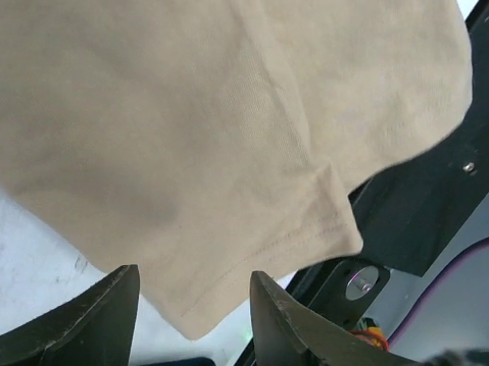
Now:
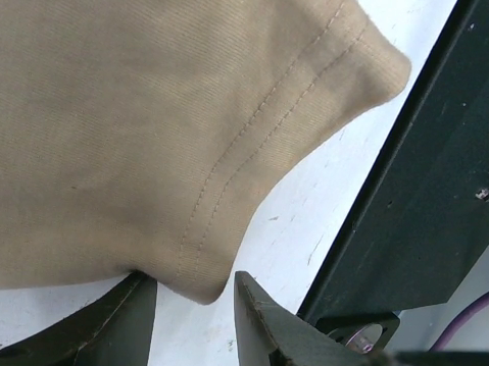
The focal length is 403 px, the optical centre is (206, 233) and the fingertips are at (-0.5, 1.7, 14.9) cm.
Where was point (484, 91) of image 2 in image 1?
[479, 81]
